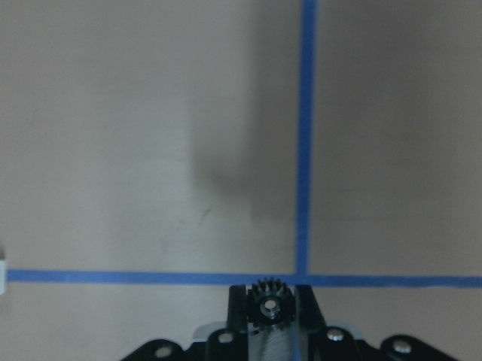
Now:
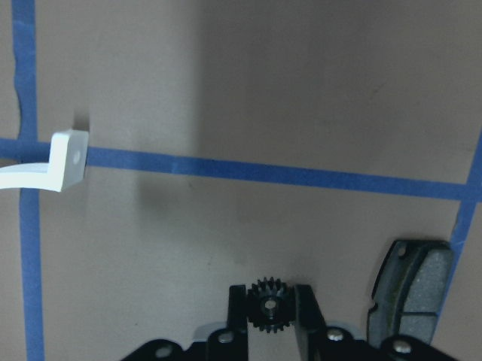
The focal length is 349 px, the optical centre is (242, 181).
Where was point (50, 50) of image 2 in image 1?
out of view
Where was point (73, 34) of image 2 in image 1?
out of view
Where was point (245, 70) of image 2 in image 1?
[105, 210]
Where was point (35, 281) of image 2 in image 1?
out of view
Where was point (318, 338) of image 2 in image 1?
on the gripper
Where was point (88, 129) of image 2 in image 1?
[3, 258]
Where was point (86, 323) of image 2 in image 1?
out of view
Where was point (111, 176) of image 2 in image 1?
[22, 288]
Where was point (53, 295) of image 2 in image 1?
out of view
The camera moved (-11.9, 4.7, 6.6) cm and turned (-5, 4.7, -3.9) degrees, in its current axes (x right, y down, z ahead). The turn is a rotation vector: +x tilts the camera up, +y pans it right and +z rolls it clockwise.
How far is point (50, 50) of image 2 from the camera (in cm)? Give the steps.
Same point in image 1: out of view, so can't triangulate
Depth by eye ≈ 16.1 cm
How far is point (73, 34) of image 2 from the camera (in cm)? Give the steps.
Same point in image 1: out of view, so can't triangulate
Depth by eye ≈ 16.0 cm
